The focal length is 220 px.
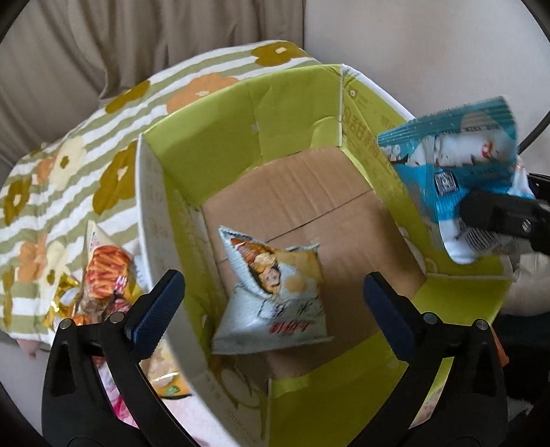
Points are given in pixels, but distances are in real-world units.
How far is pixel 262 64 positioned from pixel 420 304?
936mm

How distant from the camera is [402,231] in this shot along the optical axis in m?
0.24

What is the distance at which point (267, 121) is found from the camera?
240 millimetres

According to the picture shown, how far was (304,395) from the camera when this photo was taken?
0.529 ft

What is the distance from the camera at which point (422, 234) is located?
0.670 ft

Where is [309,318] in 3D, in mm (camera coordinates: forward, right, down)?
(167, 29, 80)

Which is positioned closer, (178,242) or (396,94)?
(178,242)

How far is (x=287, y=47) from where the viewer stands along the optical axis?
0.76 metres

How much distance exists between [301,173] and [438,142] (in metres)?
0.21

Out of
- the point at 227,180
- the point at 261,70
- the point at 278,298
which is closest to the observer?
the point at 278,298

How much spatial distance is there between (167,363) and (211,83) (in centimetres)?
86.5

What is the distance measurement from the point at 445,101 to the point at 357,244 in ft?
2.05

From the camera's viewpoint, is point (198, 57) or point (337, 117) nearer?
point (337, 117)

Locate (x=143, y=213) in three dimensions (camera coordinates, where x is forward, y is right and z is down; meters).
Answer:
(0.143, -0.100, -0.007)

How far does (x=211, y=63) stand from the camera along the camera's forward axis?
730mm

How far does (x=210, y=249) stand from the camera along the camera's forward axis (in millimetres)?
247

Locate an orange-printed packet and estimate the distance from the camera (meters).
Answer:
[102, 270], 0.173 meters

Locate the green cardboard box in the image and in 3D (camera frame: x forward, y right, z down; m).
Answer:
(239, 113), at (0.214, -0.040, -0.121)

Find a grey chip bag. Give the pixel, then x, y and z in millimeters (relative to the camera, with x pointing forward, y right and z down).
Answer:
(274, 295), at (157, 0, 55)

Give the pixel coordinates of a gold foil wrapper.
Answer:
(61, 295)

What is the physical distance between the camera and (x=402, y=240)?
23.7cm
